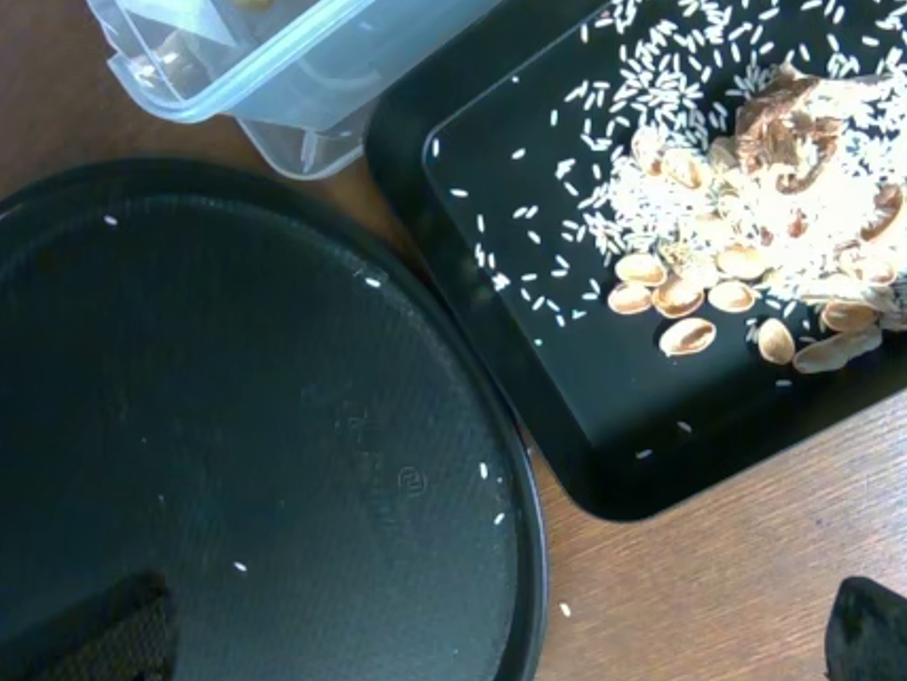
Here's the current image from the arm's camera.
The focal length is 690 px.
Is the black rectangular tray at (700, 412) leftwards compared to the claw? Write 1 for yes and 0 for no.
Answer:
0
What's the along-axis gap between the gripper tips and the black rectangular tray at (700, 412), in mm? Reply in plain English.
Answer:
Along the tool axis, the black rectangular tray at (700, 412) sits beyond the tool tip by 180 millimeters.
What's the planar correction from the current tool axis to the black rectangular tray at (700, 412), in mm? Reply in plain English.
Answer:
In the tool frame, pointing the fingers straight at the black rectangular tray at (700, 412) calls for a shift of 83 millimeters right and 69 millimeters down.
